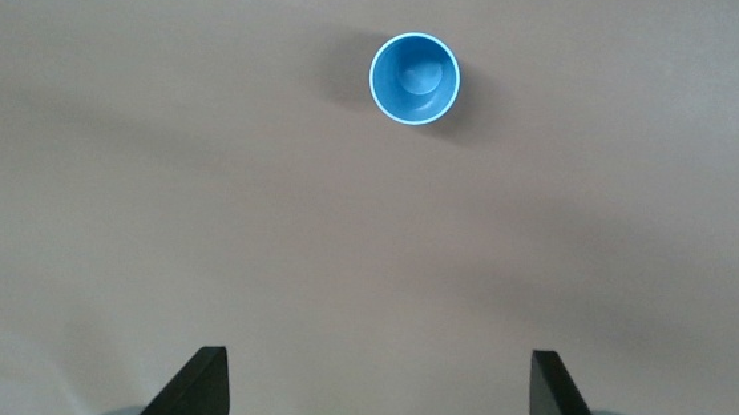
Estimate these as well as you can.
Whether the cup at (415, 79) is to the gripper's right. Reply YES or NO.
YES

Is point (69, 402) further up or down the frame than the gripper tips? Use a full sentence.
In the frame, point (69, 402) appears further down.

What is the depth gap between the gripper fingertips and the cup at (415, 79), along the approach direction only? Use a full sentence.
For the fingertips to be even with the cup at (415, 79), the arm must advance 15.8 inches.

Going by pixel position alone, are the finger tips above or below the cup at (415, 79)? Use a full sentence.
The finger tips appear below the cup at (415, 79) in the 2D image.

